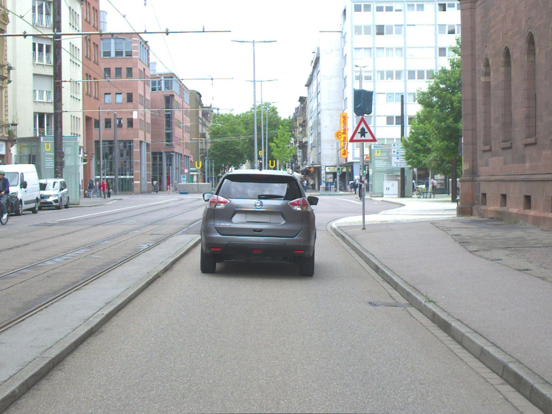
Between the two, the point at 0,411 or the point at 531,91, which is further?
the point at 531,91

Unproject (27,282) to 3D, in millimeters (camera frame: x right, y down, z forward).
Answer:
(-3188, 954, 15157)

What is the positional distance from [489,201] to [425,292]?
23.4 meters

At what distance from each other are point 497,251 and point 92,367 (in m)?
12.9

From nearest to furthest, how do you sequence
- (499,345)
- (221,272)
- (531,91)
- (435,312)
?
(499,345) → (435,312) → (221,272) → (531,91)

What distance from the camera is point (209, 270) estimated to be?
18.0 m

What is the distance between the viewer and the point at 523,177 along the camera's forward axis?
3249cm

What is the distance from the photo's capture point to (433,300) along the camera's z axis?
46.9ft

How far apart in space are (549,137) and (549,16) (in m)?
3.03

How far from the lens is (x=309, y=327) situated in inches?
461

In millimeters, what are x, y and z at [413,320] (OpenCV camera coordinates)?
(1487, 1214, 12744)

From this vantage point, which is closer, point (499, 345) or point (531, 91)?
point (499, 345)

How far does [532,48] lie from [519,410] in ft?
83.4

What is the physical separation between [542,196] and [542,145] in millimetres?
1397

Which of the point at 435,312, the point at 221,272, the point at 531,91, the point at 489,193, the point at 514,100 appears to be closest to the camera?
the point at 435,312

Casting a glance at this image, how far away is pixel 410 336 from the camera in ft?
37.1

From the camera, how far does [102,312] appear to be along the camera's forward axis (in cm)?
1175

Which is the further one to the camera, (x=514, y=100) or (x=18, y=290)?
(x=514, y=100)

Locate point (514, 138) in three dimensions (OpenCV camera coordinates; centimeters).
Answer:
(691, -196, 3421)

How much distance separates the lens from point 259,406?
7.69m

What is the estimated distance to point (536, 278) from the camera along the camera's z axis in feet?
51.2

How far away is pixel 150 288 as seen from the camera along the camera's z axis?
14.9m

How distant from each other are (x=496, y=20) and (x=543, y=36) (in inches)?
237
